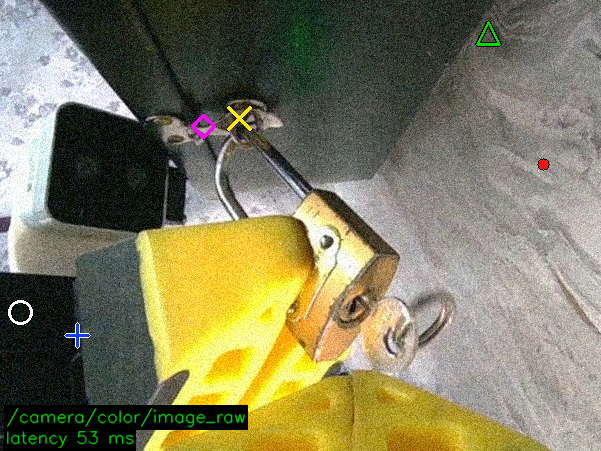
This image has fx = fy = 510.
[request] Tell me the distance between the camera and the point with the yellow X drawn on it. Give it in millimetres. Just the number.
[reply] 146
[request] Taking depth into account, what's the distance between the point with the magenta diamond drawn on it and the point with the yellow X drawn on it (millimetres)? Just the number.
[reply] 13
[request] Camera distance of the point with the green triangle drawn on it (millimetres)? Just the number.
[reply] 136
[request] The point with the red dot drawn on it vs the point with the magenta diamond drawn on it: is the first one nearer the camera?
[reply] yes
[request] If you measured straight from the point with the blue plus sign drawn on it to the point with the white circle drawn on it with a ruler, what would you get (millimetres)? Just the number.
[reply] 16
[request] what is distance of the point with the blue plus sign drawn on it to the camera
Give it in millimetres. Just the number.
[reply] 144
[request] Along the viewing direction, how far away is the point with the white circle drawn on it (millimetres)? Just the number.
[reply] 144
